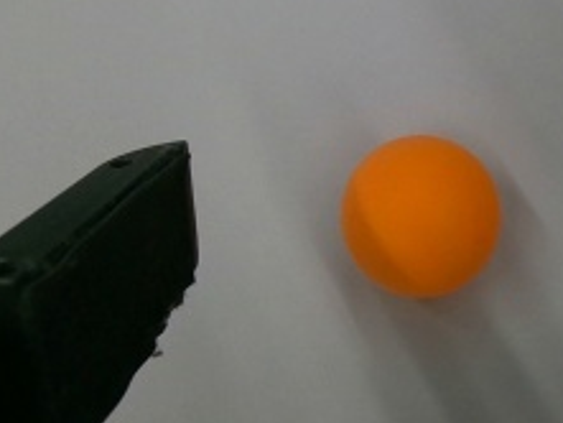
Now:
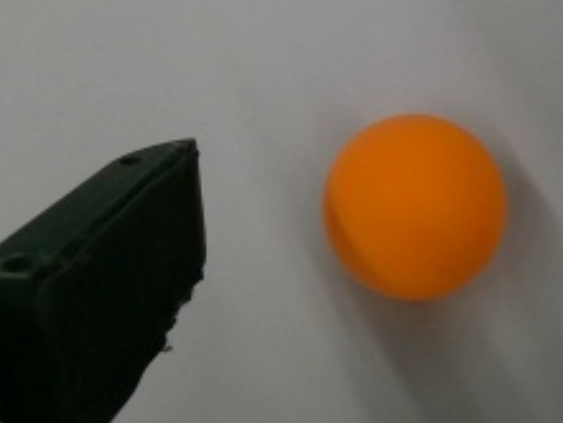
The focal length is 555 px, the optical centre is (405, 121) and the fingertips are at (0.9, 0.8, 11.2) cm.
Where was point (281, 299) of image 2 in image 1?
[298, 301]
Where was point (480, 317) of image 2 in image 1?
[484, 313]
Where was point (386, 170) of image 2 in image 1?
[397, 183]
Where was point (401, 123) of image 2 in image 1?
[407, 143]
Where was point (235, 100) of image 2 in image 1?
[252, 122]
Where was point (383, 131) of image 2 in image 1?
[393, 149]
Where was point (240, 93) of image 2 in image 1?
[256, 115]
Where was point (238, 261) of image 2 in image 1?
[258, 267]
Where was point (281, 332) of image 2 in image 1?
[299, 331]
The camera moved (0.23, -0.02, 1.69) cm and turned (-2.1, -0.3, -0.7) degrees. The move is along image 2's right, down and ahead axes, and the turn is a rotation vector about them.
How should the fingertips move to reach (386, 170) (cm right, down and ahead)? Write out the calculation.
Match in image 1: (397, 183)
Lens distortion: small
Without the rotation = (397, 183) rotated by (2.1, 0.3, 0.7) degrees = (399, 162)
Parallax in x = 399 − 386 = 13 px
Pixels from centre = 399 − 405 = -6 px
Depth = (focal length × move right − pixels from centre × move ahead) ÷ parallax = (555 × 0.23 − (-6) × 1.69) ÷ 13 = (127.65 − (-10.14)) ÷ 13 = 137.79 ÷ 13 = 10.6 cm
Right of the camera = (x − centre x) × depth ÷ focal length = (386 − 405) × 10.6 ÷ 555 = -0.4 cm
Down from the camera = (y − centre y) × depth ÷ focal length = (170 − 121) × 10.6 ÷ 555 = 0.9 cm
Offset = (right, down, depth) − fingertips = (-0.4, 0.9, 10.6) − (0.9, 0.8, 11.2) = (-1.3, 0.1, -0.6) cm
Would the fingertips close on that exact spot? yes
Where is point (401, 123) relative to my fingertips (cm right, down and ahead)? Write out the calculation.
Match in image 1: (407, 143)
Lens distortion: small
Without the rotation = (407, 143) rotated by (2.1, 0.3, 0.7) degrees = (410, 123)
Parallax in x = 410 − 401 = 9 px, too small to triangulate
Estimated depth ≈ 11.9 cm
Right of the camera = (x − centre x) × depth ÷ focal length = (401 − 405) × 11.9 ÷ 555 = -0.1 cm
Down from the camera = (y − centre y) × depth ÷ focal length = (123 − 121) × 11.9 ÷ 555 = 0.0 cm
Offset = (right, down, depth) − fingertips = (-0.1, 0.0, 11.9) − (0.9, 0.8, 11.2) = (-1.0, -0.8, 0.7) cm
Would the fingertips close on that exact spot? maybe
